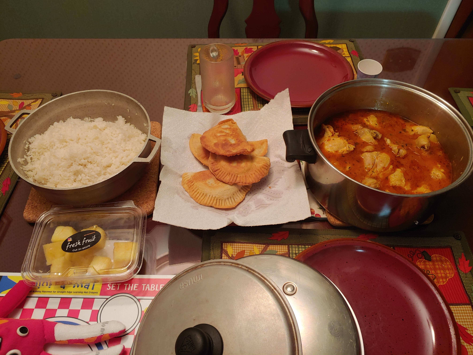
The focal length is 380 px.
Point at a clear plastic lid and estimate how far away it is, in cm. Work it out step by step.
Pixel: (86, 244)
Edge pixels: (23, 261), (145, 230)
Apparent size = √((145 - 23)² + (261 - 230)²) = 126 px
Physical size ≈ 20.2 cm
Distance = focal length · physical size / apparent size = 380 · 20.2 / 126 = 60.9 cm
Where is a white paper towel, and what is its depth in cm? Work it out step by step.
Pixel: (262, 194)
Edge pixels: (160, 174), (299, 170)
Apparent size = √((299 - 160)² + (174 - 170)²) = 139 px
Physical size ≈ 25.1 cm
Distance = focal length · physical size / apparent size = 380 · 25.1 / 139 = 68.6 cm
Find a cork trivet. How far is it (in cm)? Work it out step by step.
Pixel: (133, 193)
Edge pixels: (23, 215), (158, 174)
Apparent size = √((158 - 23)² + (215 - 174)²) = 141 px
Physical size ≈ 25.5 cm
Distance = focal length · physical size / apparent size = 380 · 25.5 / 141 = 68.7 cm
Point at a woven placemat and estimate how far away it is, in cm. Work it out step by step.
Pixel: (241, 83)
Edge pixels: (185, 87), (360, 59)
Apparent size = √((360 - 185)² + (87 - 59)²) = 177 px
Physical size ≈ 42.2 cm
Distance = focal length · physical size / apparent size = 380 · 42.2 / 177 = 90.6 cm
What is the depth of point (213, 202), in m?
0.647
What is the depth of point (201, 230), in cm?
64.7
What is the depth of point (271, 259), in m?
0.502
